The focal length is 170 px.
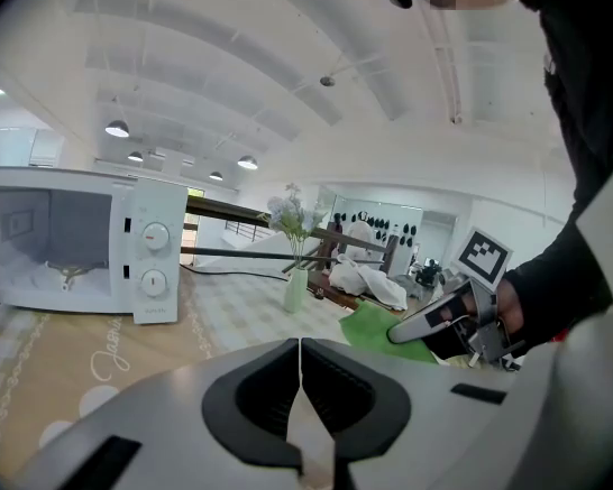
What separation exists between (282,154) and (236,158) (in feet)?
6.24

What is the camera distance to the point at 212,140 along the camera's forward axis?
4450mm

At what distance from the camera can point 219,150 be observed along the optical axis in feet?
16.39

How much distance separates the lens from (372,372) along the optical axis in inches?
2.29

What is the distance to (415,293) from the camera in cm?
110.3

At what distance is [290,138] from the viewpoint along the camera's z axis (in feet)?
14.03

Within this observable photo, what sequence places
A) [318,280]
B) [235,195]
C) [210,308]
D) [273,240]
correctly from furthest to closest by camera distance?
1. [235,195]
2. [273,240]
3. [318,280]
4. [210,308]

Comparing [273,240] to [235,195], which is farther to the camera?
[235,195]

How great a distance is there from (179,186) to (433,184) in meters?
3.30

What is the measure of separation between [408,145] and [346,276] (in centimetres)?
319.2

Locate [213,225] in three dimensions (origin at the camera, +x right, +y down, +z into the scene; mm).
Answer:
(-3625, -795, 6160)

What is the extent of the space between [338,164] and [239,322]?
390.4 centimetres

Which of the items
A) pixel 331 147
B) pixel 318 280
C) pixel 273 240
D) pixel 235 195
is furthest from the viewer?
pixel 235 195

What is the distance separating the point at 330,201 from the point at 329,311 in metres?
4.98

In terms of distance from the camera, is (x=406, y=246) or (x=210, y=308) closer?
(x=210, y=308)

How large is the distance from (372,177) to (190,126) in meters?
4.99

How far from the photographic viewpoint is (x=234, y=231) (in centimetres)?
619.5

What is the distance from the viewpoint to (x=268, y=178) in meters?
5.10

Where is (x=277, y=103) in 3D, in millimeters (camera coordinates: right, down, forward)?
(-592, -3154, 3179)

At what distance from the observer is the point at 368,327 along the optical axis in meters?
0.22

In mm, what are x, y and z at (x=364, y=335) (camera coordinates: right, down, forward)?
(83, 128, 216)

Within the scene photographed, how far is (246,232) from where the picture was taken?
584.6 cm

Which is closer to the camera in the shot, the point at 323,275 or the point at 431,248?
the point at 323,275
